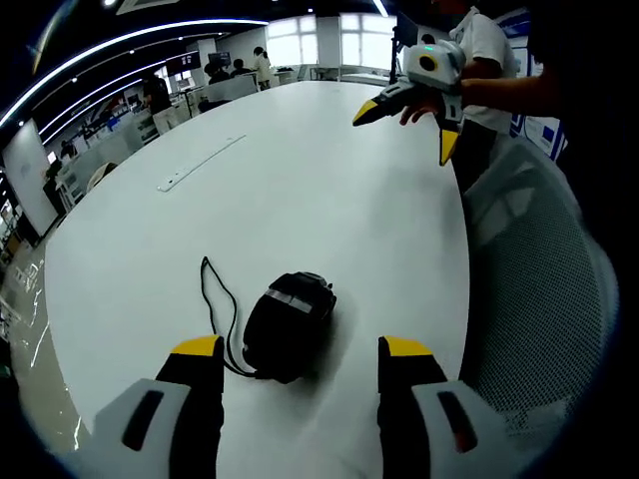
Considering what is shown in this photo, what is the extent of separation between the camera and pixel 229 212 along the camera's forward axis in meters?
0.316

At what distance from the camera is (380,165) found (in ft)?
1.304

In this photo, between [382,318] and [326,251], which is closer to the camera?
[382,318]

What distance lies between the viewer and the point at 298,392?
0.509ft

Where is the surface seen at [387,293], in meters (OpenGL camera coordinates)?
(0.086, -0.055, -0.217)

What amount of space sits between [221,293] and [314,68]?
5.635 m

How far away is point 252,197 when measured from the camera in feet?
1.111

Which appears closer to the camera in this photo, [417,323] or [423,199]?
[417,323]

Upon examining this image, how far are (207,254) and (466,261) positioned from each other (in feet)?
1.173

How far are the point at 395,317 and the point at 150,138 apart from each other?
144.21 inches

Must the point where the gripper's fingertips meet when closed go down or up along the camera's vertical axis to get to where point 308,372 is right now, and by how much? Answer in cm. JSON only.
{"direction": "down", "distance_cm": 5.9}

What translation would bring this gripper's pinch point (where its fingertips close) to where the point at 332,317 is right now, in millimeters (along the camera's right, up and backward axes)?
(20, -16, -88)

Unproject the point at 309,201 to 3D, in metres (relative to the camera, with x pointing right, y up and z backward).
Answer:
(-0.001, 0.067, -0.324)

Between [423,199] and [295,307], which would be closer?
[295,307]

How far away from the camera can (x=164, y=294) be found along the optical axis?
0.724ft

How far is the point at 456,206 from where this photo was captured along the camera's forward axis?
0.312 meters

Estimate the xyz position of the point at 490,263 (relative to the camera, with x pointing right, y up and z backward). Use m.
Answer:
(0.298, -0.033, -0.251)

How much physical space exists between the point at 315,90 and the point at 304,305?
56.29 inches

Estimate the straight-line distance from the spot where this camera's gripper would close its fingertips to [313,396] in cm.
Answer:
8.6

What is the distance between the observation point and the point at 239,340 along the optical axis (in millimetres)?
188

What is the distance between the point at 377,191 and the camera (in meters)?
0.338

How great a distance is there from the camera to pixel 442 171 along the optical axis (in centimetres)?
39.3

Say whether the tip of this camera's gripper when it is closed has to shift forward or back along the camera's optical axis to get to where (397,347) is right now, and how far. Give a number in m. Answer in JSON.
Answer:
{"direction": "back", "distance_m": 0.021}

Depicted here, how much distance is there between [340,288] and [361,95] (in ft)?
4.074

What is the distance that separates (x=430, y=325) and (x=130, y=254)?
0.448 m

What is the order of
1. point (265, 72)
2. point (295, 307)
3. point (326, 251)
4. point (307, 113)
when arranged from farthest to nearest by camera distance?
point (265, 72), point (307, 113), point (326, 251), point (295, 307)

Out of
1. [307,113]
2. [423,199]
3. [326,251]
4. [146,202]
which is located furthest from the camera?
[307,113]
